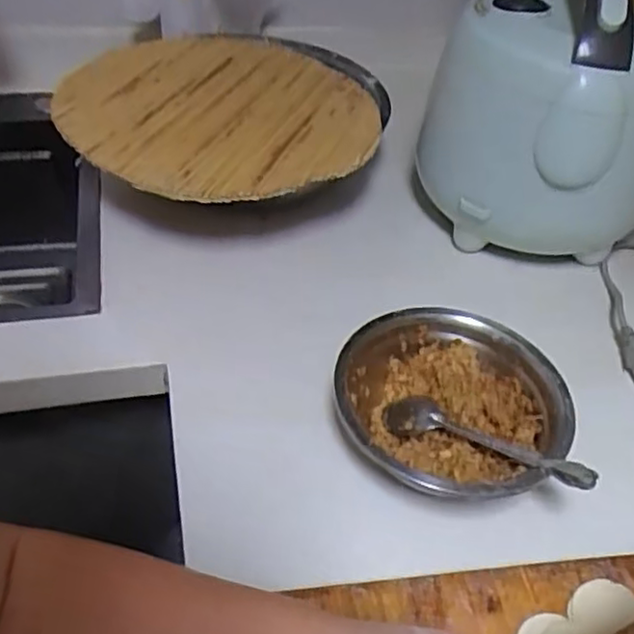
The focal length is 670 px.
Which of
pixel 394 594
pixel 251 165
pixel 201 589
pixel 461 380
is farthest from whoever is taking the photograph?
pixel 251 165

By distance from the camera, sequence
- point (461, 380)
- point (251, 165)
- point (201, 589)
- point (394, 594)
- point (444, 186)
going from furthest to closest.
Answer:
1. point (444, 186)
2. point (251, 165)
3. point (461, 380)
4. point (394, 594)
5. point (201, 589)

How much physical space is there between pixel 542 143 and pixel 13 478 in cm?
59.5

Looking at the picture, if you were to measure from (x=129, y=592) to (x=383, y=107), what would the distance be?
1.897ft

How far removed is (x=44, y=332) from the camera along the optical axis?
1.892 ft

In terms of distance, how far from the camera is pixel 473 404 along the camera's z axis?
1.678 feet

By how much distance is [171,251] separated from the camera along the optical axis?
69.3 cm

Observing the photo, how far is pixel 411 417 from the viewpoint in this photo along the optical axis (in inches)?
20.23

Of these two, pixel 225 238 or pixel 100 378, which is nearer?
pixel 100 378

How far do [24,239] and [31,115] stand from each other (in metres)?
0.16

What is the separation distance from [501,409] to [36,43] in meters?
0.79

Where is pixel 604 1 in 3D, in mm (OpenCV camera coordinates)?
(239, -262, 554)

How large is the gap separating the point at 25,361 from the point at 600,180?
0.52m

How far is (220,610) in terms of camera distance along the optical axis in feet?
1.15

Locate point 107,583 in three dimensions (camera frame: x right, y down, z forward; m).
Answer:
(-0.116, 0.148, 0.371)

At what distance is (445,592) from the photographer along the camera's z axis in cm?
42.3

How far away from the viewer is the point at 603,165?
58.9 centimetres

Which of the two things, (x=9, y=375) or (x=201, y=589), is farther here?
(x=9, y=375)

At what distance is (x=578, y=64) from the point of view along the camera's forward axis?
569mm

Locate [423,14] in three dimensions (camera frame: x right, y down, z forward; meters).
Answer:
(0.159, -0.450, 0.995)

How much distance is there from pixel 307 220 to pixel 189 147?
0.559 ft

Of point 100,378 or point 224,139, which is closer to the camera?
point 100,378

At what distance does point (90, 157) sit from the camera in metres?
0.60
